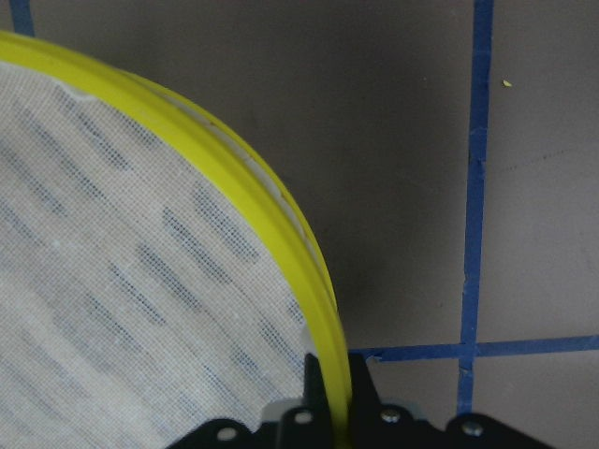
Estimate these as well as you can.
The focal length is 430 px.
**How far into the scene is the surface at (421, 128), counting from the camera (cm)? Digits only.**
23.9

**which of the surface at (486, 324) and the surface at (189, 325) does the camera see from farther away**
surface at (486, 324)

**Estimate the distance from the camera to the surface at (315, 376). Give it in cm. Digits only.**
13.9

